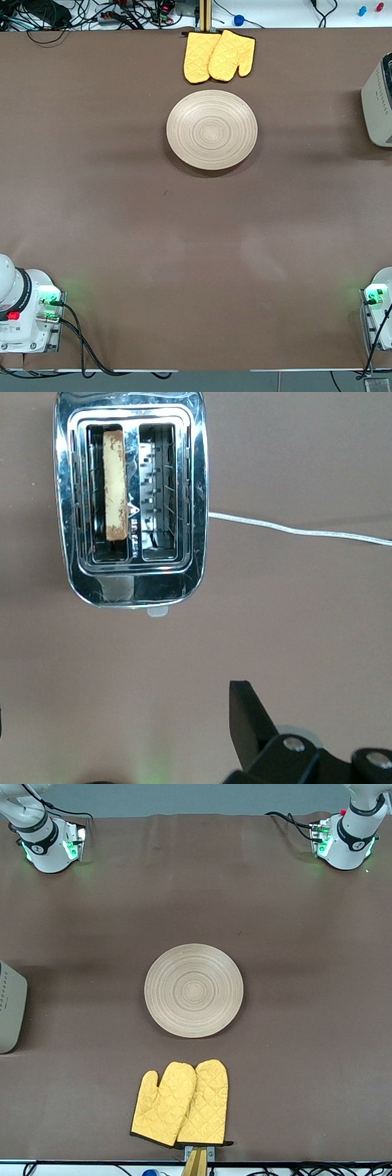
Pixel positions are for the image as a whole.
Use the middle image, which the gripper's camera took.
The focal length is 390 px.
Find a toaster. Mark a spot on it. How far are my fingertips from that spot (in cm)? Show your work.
Where the fingertips would meet: pixel (115, 688), depth ~ 16.4 cm
Toaster: pixel (130, 487), depth ~ 40.0 cm
Forward = object depth - fingertip depth = 40.0 - 16.4 = 23.6 cm
Right of the fingertips ~ -0.1 cm
Down from the fingertips ~ -12.2 cm
Total distance = sqrt(forward**2 + right**2 + down**2) = sqrt(23.6**2 + (-0.1)**2 + (-12.2)**2) = 26.6 cm
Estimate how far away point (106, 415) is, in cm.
37.6
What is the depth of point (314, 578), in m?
0.615
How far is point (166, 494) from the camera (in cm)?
43.2
